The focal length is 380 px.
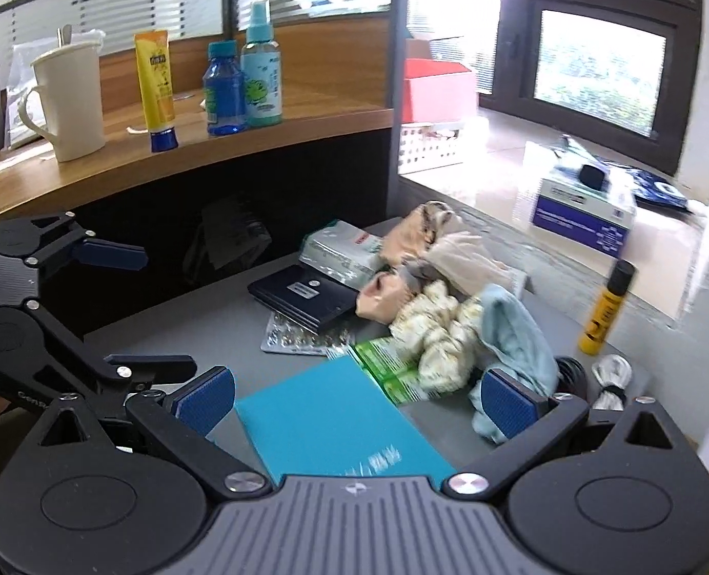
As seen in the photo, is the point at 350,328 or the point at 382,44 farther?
the point at 382,44

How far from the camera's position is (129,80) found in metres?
0.66

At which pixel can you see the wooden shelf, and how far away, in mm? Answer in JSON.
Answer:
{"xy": [291, 128], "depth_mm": 384}

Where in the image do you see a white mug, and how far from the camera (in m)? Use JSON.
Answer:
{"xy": [68, 97], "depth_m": 0.292}

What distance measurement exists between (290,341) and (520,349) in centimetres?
19.7

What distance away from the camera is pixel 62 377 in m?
0.13

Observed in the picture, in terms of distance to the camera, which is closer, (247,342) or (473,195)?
(247,342)

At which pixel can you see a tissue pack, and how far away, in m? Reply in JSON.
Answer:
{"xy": [338, 251], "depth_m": 0.397}

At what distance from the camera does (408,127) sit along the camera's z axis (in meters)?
0.50

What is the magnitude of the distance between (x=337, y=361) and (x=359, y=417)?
0.158 ft

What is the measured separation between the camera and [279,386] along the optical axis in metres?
0.23

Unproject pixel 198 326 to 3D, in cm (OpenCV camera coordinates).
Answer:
(-15.6, 3.9, 36.0)

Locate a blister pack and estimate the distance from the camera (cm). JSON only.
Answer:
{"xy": [291, 340], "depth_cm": 34.2}

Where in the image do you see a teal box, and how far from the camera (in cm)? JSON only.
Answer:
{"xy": [338, 425], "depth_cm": 21.2}

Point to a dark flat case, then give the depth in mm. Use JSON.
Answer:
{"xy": [302, 297], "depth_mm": 363}

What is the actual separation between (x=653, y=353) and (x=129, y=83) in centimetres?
104.6

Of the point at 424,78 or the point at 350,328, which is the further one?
the point at 424,78

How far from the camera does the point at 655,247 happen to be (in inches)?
16.28

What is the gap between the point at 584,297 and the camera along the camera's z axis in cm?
37.4

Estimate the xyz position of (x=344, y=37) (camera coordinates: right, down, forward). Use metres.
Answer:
(-0.014, -0.360, 0.466)

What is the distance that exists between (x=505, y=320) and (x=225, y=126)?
315 mm

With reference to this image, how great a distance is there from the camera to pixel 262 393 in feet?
0.76

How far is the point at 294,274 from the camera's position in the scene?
15.73 inches
